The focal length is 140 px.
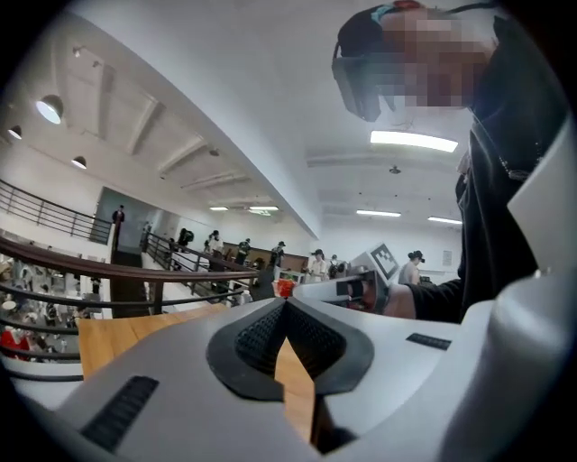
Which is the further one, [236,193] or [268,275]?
[236,193]

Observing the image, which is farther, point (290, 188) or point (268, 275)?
point (290, 188)

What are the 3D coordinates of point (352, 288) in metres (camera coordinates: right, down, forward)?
(0.101, 0.083, 0.190)

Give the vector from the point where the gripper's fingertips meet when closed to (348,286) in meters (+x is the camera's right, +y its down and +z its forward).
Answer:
(0.084, 0.025, 0.076)

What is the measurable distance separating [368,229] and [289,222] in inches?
112.93

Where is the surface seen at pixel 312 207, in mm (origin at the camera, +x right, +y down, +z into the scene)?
(633, -650, 3330)

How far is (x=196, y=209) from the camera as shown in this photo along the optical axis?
5.166 meters

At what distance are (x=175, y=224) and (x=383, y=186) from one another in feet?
23.114

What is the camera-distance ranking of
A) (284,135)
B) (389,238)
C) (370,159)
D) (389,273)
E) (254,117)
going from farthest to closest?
(389,238) > (370,159) > (284,135) > (254,117) > (389,273)

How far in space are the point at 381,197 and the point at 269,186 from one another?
321.7 cm

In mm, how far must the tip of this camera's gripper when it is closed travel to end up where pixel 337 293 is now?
100

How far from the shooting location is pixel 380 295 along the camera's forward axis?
0.573 ft

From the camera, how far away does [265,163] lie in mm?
1424

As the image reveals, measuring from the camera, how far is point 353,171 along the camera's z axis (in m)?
2.665

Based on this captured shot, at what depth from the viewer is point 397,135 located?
102.2cm

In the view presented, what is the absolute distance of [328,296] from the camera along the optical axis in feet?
0.581

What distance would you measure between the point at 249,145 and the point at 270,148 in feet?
1.391

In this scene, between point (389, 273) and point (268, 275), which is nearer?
point (389, 273)

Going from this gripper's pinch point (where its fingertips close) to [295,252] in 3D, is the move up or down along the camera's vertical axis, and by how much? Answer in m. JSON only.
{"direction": "down", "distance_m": 0.581}

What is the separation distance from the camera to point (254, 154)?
1.237 m

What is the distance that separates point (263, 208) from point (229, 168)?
5.687 feet

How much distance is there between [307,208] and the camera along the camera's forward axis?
297.6 centimetres

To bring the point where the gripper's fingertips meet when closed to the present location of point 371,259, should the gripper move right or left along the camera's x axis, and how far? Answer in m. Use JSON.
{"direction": "right", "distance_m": 0.128}

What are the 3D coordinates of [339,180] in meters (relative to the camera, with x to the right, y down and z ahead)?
(1.266, -1.284, 3.057)

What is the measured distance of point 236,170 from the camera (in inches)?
138.77

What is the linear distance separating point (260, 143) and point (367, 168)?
2306 mm

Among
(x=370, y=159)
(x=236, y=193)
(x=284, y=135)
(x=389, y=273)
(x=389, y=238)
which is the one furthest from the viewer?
(x=236, y=193)
